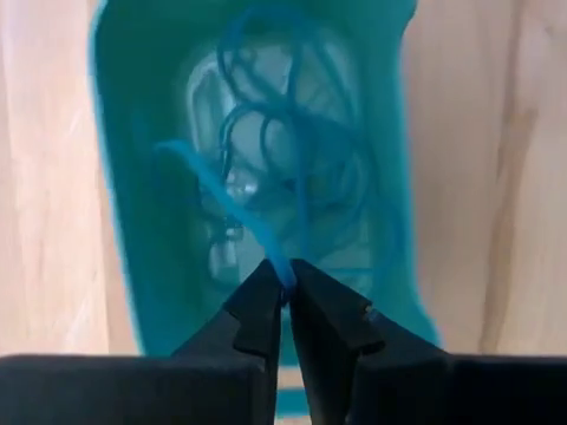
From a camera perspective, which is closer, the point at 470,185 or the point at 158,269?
the point at 158,269

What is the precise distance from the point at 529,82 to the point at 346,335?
0.528ft

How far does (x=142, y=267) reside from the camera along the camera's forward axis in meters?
0.14

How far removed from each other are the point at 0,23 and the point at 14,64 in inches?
0.80

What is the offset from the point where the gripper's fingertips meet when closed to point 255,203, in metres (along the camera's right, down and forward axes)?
(-0.013, -0.024, 0.069)

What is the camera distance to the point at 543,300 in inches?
7.25

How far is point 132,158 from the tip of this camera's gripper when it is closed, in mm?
73

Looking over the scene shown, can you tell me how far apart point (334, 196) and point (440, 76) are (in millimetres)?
69

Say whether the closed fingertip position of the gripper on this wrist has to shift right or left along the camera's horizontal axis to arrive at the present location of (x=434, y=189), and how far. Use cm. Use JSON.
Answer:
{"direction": "right", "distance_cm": 6.7}

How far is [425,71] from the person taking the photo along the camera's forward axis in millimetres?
173

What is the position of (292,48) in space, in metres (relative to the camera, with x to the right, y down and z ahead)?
(0.003, -0.071, 0.168)

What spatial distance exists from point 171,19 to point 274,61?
0.158 ft

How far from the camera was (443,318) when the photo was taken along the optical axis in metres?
0.19

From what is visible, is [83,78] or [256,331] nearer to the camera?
[256,331]

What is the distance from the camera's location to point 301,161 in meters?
0.18

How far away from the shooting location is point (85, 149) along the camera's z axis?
18.1cm

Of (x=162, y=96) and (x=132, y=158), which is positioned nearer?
(x=132, y=158)

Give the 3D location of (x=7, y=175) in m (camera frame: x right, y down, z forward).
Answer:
(-0.143, -0.019, 0.184)

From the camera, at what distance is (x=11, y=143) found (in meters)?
0.18

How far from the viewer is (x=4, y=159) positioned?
18.3 centimetres

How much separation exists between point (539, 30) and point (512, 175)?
61mm

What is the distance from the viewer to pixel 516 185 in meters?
0.18

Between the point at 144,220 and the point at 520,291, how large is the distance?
0.17m

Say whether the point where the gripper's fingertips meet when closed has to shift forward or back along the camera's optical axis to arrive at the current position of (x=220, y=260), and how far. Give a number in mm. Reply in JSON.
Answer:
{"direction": "forward", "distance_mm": 72}

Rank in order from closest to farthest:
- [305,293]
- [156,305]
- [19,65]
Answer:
[305,293]
[156,305]
[19,65]

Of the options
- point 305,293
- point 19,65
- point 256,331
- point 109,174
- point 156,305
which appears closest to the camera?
point 256,331

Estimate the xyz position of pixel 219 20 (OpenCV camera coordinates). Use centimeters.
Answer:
(-2.6, -7.8, 15.4)
